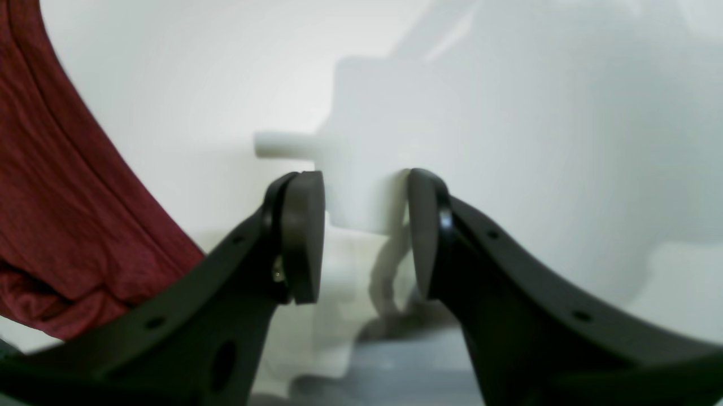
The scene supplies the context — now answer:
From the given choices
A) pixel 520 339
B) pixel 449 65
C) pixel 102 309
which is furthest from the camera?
pixel 102 309

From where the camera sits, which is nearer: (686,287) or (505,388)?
(505,388)

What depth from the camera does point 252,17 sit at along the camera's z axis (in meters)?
0.109

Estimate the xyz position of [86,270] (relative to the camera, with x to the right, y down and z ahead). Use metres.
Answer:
(-0.132, 0.032, 0.147)

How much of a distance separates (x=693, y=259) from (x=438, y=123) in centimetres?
12.7

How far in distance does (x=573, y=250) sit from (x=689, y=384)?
0.373 feet

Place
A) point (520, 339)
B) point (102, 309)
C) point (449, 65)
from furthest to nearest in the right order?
point (102, 309) → point (449, 65) → point (520, 339)

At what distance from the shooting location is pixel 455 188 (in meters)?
0.128

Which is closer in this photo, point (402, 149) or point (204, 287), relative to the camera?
point (204, 287)

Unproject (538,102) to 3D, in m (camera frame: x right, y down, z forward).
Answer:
(0.063, -0.036, 0.110)

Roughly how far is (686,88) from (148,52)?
0.193 metres

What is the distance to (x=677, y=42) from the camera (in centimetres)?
9.7

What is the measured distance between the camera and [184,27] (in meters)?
0.113

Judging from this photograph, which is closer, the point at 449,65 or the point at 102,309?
the point at 449,65

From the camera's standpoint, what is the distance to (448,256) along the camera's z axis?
0.272ft

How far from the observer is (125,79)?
12.4cm

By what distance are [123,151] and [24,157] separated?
41 mm

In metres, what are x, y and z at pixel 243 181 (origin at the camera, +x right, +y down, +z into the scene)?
(-0.053, -0.010, 0.139)

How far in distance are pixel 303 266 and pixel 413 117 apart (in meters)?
0.070

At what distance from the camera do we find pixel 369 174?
13.2cm

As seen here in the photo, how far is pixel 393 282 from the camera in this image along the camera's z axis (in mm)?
153

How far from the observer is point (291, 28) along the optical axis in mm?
109

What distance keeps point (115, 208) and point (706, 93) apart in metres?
0.237
